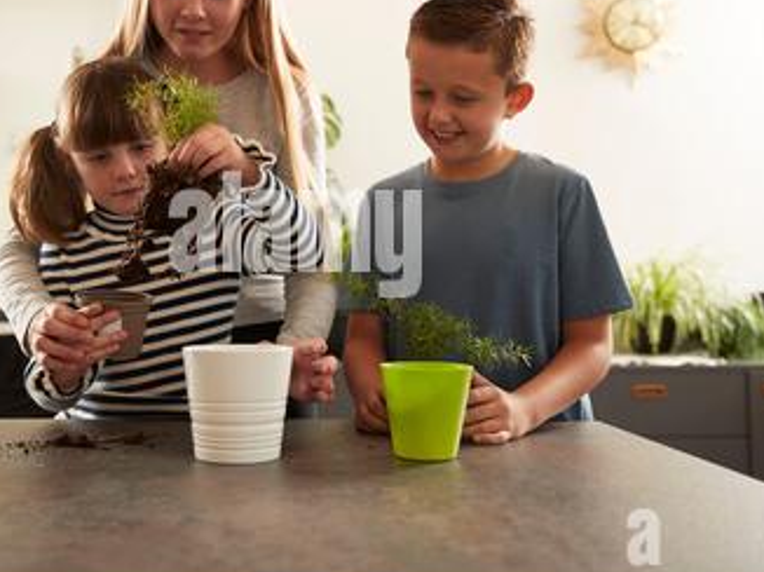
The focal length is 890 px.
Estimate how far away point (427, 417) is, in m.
0.820
